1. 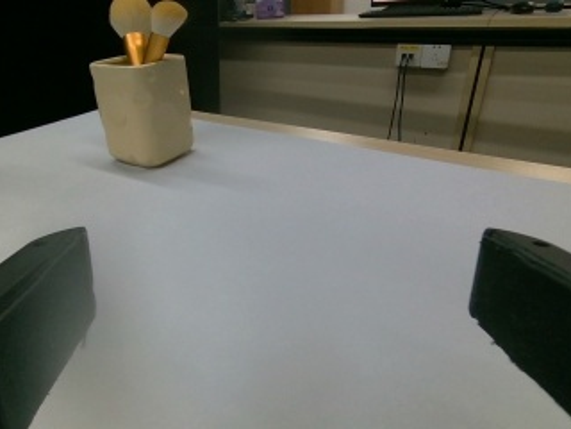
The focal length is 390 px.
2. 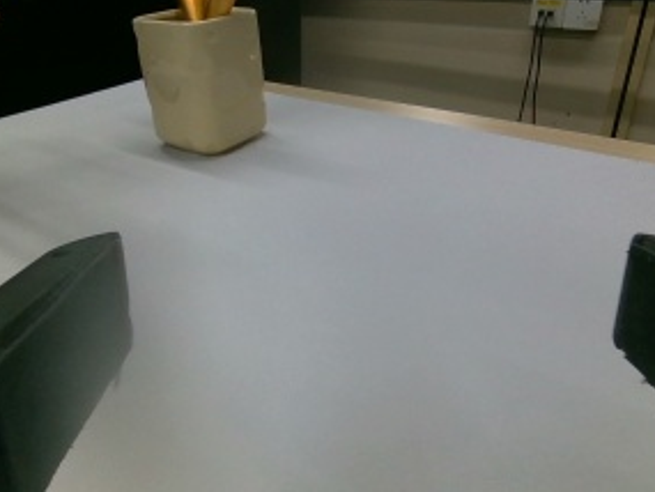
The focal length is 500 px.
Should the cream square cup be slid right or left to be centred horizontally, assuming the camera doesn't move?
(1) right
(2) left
1

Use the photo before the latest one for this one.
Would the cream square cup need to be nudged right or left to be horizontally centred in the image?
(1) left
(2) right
2

